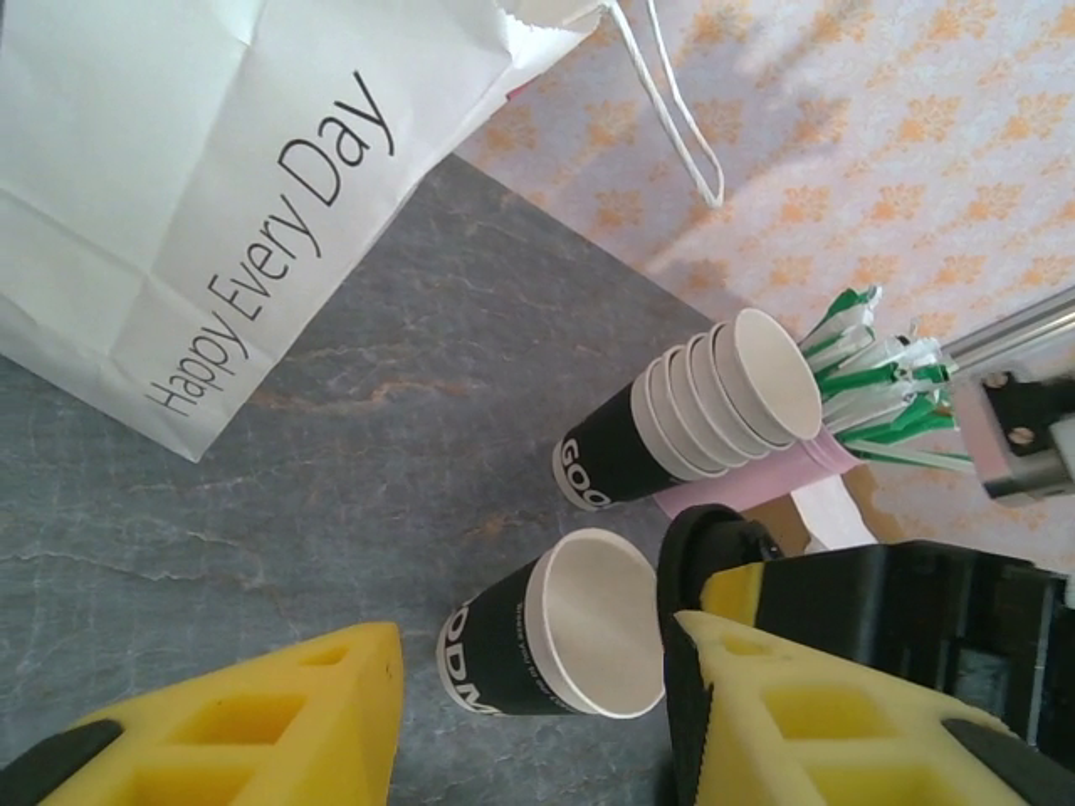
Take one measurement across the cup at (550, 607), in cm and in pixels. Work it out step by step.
Physical size ≈ 7.8 cm
Edge pixels: (550, 549), (550, 714)
Size in pixels = 714 − 549 = 165 px
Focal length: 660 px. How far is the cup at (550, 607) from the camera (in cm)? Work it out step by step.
Depth = focal length × physical size ÷ size in pixels = 660 × 7.8 ÷ 165 = 31.2 cm
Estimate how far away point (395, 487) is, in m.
0.400
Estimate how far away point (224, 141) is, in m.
0.192
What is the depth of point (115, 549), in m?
0.291
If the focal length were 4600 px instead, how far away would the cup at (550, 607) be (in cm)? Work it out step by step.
Depth = focal length × physical size ÷ size in pixels = 4600 × 7.8 ÷ 165 = 217.5 cm
